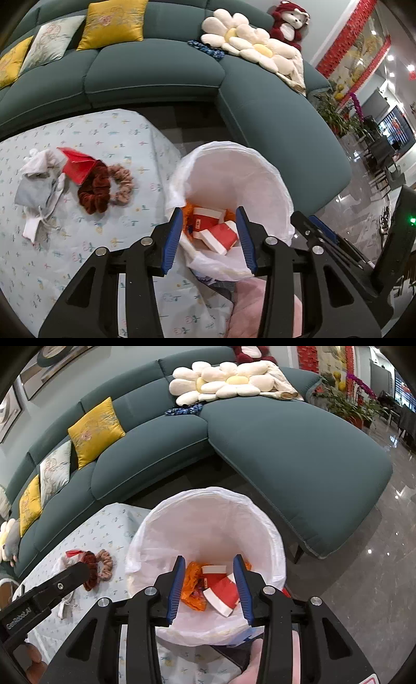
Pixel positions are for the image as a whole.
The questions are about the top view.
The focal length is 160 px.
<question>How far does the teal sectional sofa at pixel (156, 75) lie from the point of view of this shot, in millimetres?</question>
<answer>The depth is 605 millimetres.</answer>
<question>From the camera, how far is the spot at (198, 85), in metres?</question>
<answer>It's about 0.722 metres away.</answer>
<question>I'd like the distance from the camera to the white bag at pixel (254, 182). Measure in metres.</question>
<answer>About 0.379 metres from the camera.</answer>
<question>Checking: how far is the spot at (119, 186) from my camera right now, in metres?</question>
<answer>It's 0.240 metres away.</answer>
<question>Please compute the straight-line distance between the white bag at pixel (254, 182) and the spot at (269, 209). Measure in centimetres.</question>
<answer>I get 7.5 centimetres.</answer>
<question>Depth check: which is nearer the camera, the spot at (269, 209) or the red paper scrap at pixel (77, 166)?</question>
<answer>The red paper scrap at pixel (77, 166) is the nearer one.</answer>
